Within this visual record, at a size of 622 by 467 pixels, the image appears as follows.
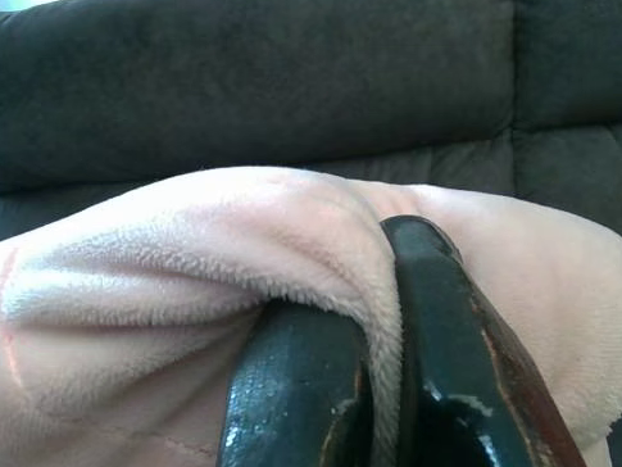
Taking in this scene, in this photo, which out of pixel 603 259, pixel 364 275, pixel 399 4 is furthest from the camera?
pixel 399 4

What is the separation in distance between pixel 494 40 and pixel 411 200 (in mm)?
558

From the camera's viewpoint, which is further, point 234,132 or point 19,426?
point 234,132

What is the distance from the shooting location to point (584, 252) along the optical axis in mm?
91

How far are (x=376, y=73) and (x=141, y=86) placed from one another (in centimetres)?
26.1

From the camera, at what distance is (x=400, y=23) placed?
22.48 inches

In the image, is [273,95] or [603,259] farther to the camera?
[273,95]

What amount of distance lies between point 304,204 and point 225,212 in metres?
0.011

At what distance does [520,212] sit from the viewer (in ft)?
0.328

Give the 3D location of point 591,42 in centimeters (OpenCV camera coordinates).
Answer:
(30.5, -20.7, 58.4)

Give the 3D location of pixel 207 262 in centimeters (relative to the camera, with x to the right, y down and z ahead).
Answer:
(-1.3, 0.4, 6.5)

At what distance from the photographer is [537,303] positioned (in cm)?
8.3

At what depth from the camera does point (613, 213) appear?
2.012 ft

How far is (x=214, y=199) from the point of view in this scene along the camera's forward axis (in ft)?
0.234

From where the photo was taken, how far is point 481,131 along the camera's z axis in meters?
0.631

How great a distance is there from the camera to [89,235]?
0.075m

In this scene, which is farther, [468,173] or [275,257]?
[468,173]

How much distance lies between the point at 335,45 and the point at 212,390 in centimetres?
54.8

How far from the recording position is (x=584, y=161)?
0.622 metres

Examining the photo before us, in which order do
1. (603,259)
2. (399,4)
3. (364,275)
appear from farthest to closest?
(399,4) → (603,259) → (364,275)

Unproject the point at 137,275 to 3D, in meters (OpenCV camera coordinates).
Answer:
(-0.024, 0.006, 0.069)

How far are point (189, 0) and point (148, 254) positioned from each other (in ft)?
1.912

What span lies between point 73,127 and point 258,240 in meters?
0.601
